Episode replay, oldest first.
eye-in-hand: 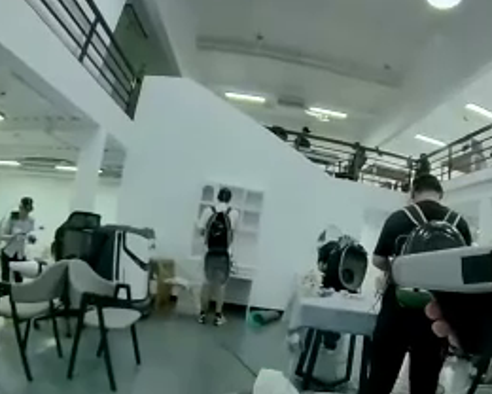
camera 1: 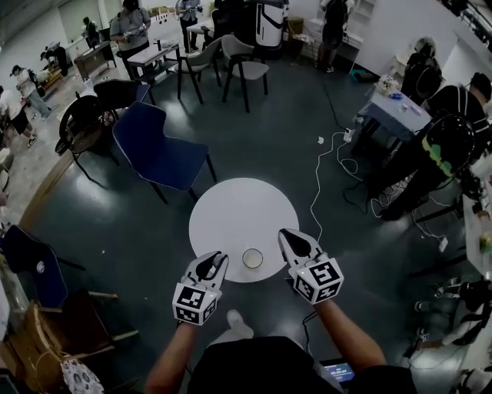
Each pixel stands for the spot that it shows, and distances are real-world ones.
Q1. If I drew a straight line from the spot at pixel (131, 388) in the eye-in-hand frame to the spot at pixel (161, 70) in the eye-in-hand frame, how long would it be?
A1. about 8.26 m

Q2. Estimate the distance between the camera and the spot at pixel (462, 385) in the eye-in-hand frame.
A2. about 2.09 m

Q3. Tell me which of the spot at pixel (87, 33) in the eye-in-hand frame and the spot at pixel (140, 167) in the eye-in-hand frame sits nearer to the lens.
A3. the spot at pixel (87, 33) in the eye-in-hand frame

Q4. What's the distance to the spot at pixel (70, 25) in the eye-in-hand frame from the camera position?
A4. about 3.24 m

